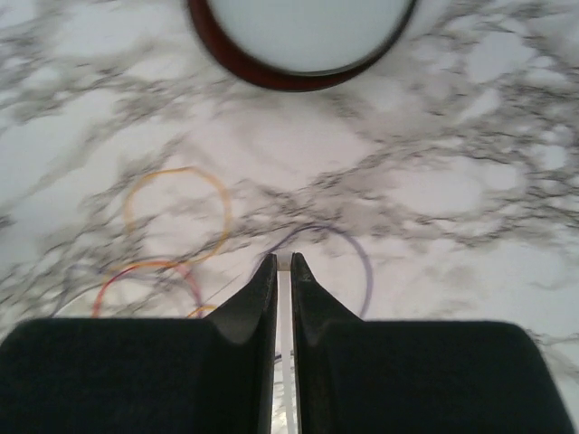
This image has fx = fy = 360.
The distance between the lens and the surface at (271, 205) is 32.4 centimeters.
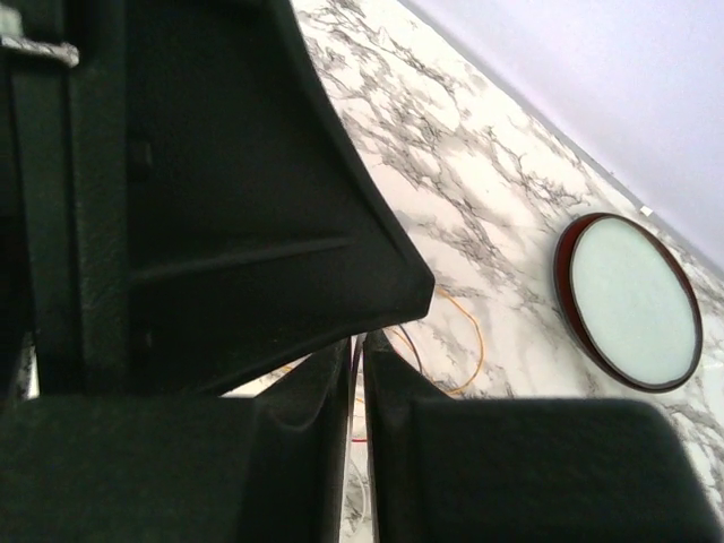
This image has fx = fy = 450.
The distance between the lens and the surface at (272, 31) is 6.6 centimeters.
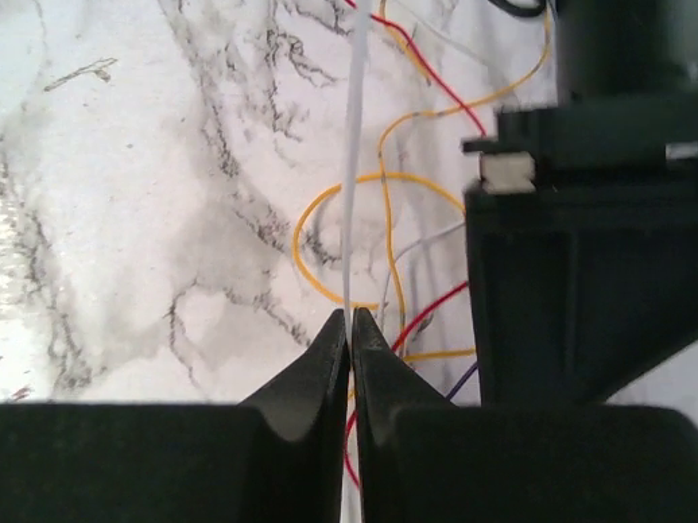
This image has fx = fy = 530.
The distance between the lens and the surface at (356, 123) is 22.3 centimeters.
